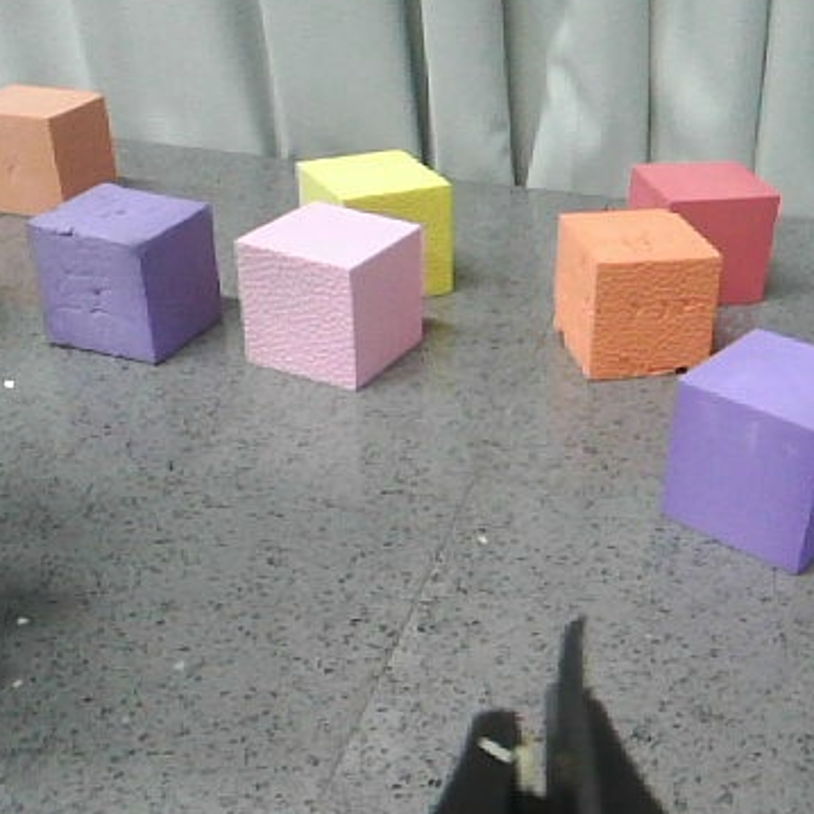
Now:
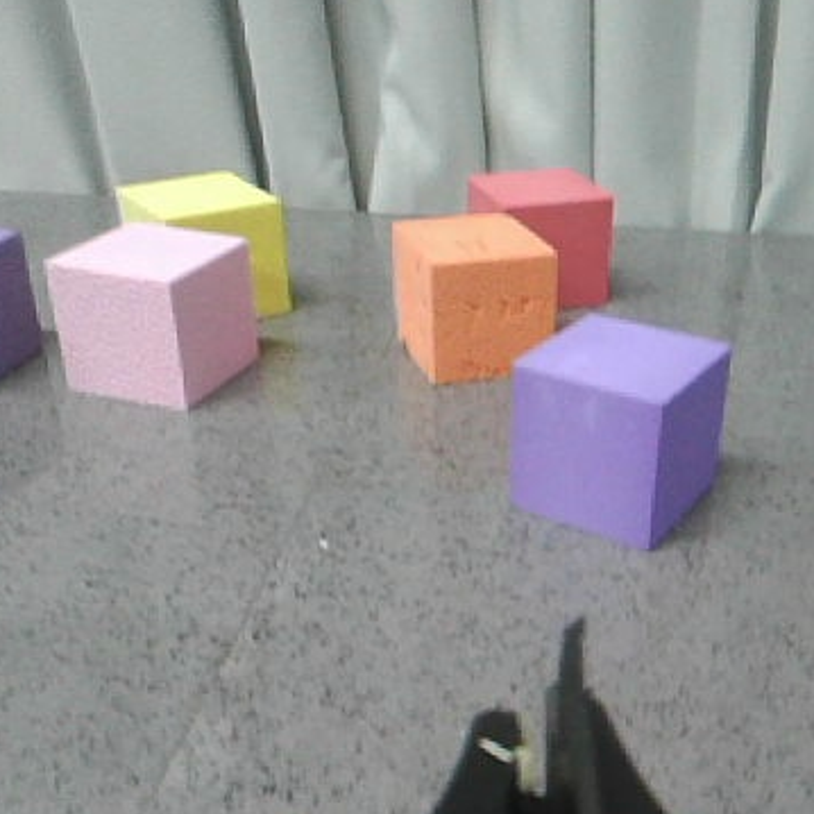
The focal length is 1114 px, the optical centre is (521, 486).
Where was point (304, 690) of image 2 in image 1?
[466, 687]
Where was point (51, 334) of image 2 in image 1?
[230, 303]
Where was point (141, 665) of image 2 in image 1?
[318, 647]
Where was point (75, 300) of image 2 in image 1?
[261, 278]
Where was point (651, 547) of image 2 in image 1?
[800, 571]
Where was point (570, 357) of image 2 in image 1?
[734, 374]
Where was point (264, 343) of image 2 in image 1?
[426, 324]
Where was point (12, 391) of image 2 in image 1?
[195, 358]
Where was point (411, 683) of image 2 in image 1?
hidden
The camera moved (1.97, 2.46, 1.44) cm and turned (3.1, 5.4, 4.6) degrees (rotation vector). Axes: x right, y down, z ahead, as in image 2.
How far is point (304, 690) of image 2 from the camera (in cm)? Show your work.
In image 1: (466, 687)
Lens distortion: small
Corrected for the turn = (466, 687) rotated by (-3.1, -5.4, -4.6) degrees = (378, 760)
Disparity in x = 378 - 304 = 74 px
Pixels from centre = 378 - 521 = -143 px
Depth = (focal length · move right - pixels from centre · move ahead) / disparity = (1114 · 1.97 - (-143) · 1.44) / 74 = (2194.58 - (-205.92)) / 74 = 2400.5 / 74 = 32.4 cm
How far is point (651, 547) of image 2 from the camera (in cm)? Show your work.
In image 1: (800, 571)
Lens distortion: small
Corrected for the turn = (800, 571) rotated by (-3.1, -5.4, -4.6) degrees = (700, 611)
Disparity in y = 611 - 547 = 64 px
Pixels from centre = 611 - 486 = 125 px
Depth = (focal length · move down - pixels from centre · move ahead) / disparity = (1114 · 2.46 - 125 · 1.44) / 64 = (2740.44 - 180) / 64 = 2560.44 / 64 = 40.0 cm
